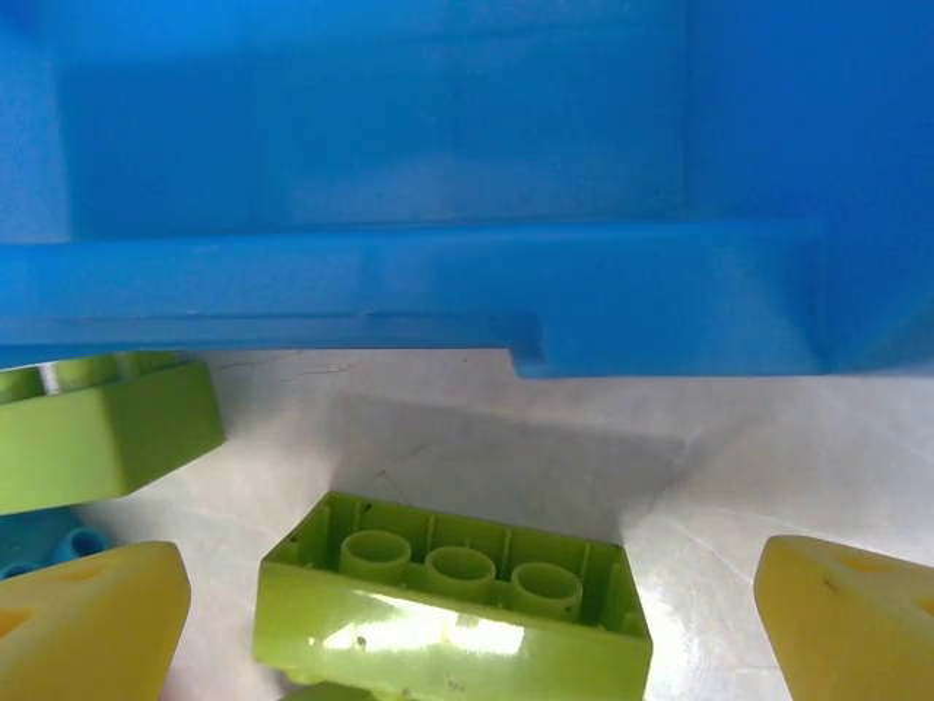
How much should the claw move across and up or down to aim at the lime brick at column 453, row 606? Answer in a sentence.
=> In the wrist camera view, aligning the jaws with the lime brick at column 453, row 606 takes a move of 3 millimeters to the left and 3 millimeters down.
